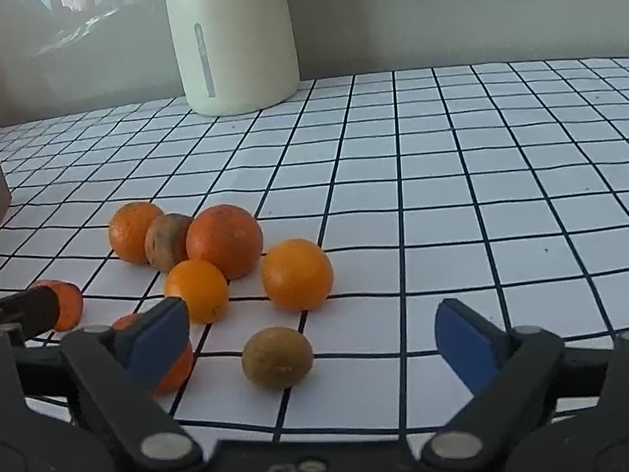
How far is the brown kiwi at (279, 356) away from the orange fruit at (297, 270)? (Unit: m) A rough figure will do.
about 0.05m

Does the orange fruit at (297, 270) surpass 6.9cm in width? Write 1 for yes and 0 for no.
0

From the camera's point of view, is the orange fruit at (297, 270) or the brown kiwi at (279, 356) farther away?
the orange fruit

